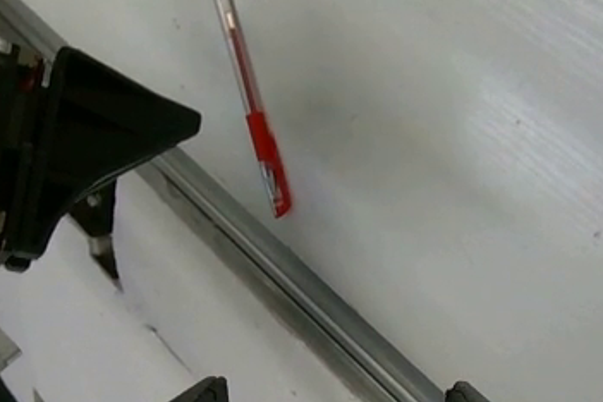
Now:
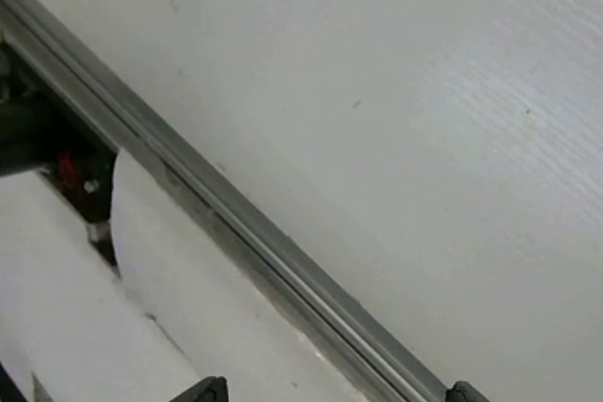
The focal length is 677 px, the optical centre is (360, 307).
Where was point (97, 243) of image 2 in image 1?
[98, 256]
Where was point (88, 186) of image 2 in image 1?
[91, 200]
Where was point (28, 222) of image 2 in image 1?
hidden
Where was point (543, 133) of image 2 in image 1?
[533, 143]
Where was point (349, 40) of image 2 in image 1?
[346, 55]
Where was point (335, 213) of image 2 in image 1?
[333, 224]
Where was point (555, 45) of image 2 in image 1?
[543, 59]
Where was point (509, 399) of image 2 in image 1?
out of view
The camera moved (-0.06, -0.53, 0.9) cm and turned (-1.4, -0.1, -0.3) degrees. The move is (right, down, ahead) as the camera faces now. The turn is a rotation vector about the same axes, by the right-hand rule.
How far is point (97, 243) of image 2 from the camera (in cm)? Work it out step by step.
Same point in image 1: (98, 256)
Lens distortion: small
With the camera's turn undone = (98, 256) rotated by (1.4, 0.1, 0.3) degrees = (99, 238)
Parallax in y = 238 − 243 = -5 px, too small to triangulate
Depth ≈ 64.5 cm
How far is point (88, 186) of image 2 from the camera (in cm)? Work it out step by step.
Same point in image 1: (91, 200)
Lens distortion: small
With the camera's turn undone = (91, 200) rotated by (1.4, 0.1, 0.3) degrees = (92, 182)
Parallax in x = 92 − 88 = 4 px, too small to triangulate
Depth ≈ 57.7 cm
